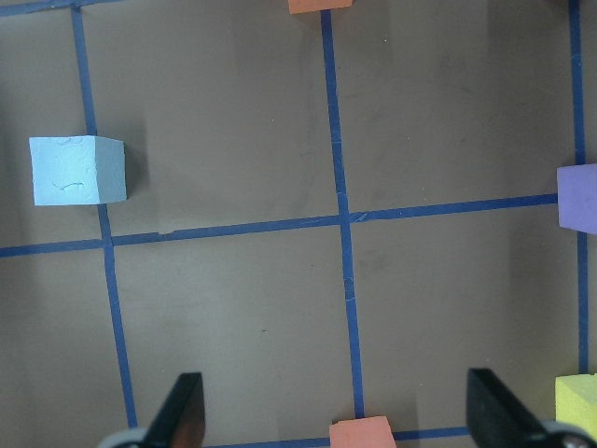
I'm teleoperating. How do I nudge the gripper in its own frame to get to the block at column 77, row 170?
Move 208 millimeters left, 80 millimeters up and 231 millimeters forward.

